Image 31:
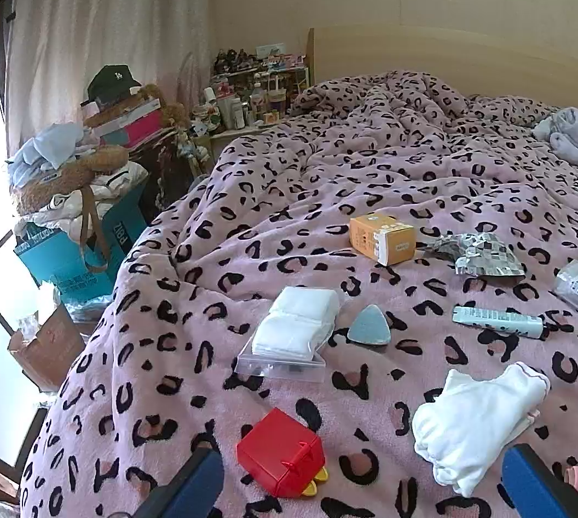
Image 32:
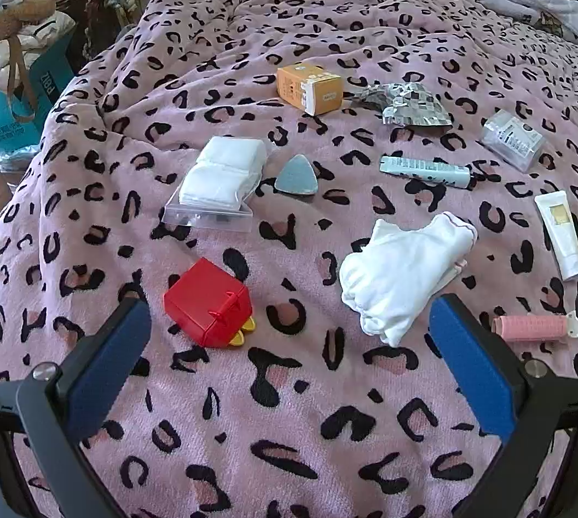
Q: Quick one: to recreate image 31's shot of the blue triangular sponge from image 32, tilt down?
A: No.
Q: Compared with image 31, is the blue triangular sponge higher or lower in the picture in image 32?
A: Higher.
